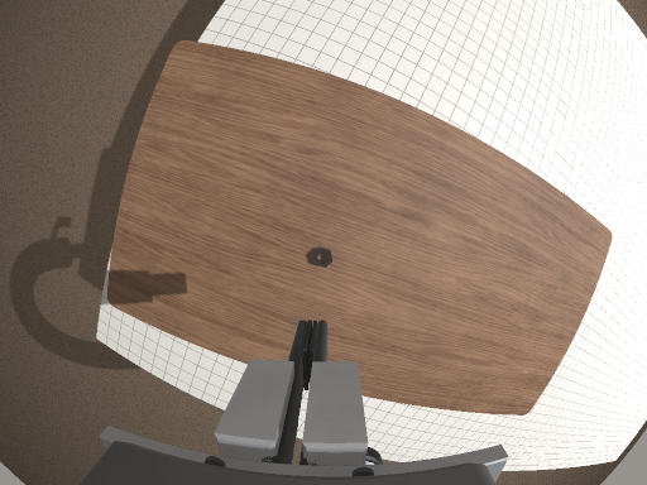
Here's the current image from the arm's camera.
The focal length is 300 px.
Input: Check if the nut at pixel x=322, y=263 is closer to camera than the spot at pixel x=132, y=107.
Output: Yes
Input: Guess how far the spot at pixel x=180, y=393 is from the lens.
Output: 103.1 cm
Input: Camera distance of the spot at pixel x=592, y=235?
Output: 28.7 cm
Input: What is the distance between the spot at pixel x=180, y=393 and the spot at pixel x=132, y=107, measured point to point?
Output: 113.5 cm
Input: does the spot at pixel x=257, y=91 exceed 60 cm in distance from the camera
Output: No
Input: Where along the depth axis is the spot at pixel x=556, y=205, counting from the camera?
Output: 27.9 cm
